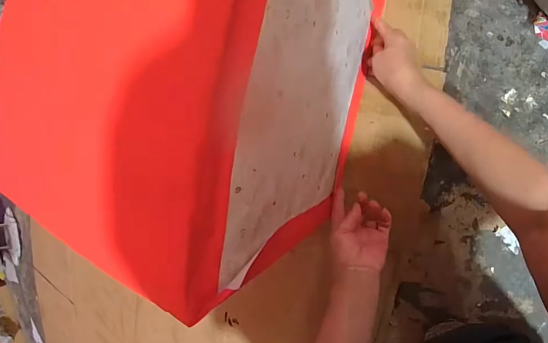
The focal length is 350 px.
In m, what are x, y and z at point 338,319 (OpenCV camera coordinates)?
(0.071, 0.173, 0.375)

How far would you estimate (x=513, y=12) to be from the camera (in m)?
0.39

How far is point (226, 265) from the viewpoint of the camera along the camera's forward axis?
0.23m

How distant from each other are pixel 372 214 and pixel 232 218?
27.5cm

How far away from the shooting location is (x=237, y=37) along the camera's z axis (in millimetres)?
179

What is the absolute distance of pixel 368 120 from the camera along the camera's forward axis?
485 mm

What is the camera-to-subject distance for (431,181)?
1.493 feet

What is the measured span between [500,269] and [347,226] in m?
0.24

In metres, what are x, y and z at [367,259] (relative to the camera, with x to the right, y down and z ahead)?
(0.112, 0.107, 0.400)

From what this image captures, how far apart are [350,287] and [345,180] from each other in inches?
6.79

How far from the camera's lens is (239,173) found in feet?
0.71

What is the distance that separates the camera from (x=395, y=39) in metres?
0.40

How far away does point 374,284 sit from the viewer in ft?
1.26

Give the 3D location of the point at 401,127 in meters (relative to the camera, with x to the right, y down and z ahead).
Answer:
(0.180, -0.064, 0.468)

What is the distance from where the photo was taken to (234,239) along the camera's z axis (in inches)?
8.90

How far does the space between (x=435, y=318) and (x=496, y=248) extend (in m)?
0.14
